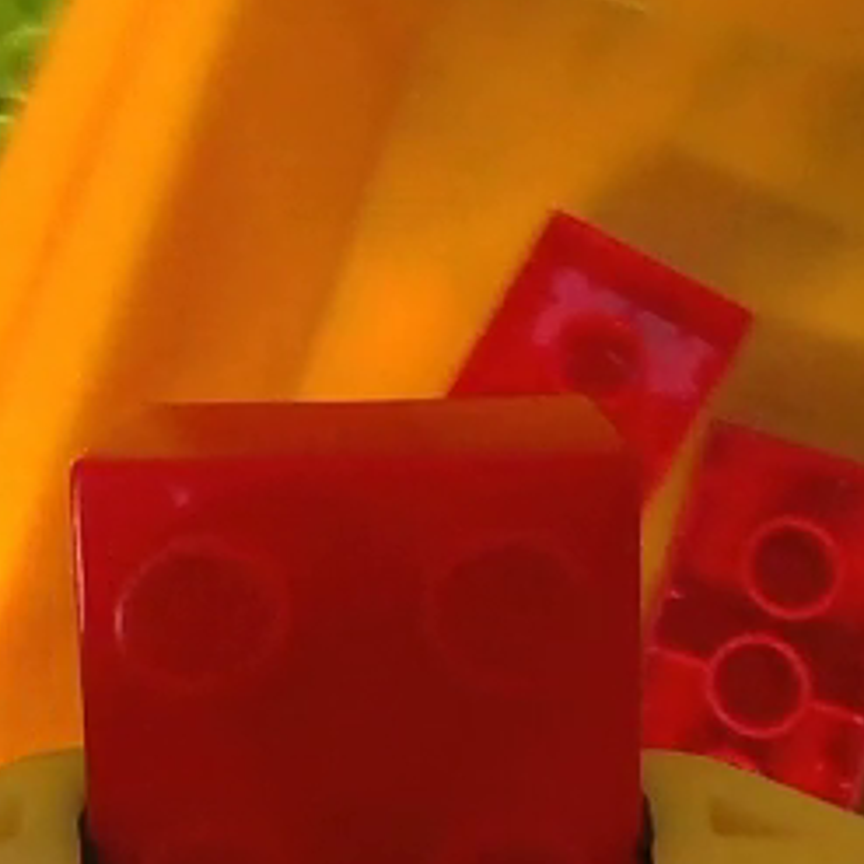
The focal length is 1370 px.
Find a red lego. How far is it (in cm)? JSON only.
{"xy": [362, 606], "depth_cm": 7.6}
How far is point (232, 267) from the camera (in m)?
0.177
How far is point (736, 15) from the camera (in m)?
0.209
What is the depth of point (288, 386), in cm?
21.3
